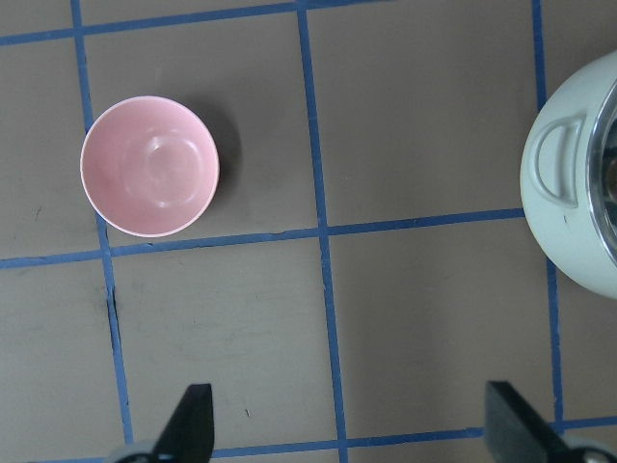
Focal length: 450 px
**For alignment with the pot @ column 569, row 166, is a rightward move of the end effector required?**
Yes.

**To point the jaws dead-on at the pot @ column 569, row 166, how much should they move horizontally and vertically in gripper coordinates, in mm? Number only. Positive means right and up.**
(203, 90)

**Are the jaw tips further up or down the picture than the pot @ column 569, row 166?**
Down.

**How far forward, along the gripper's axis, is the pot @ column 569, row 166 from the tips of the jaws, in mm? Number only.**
222

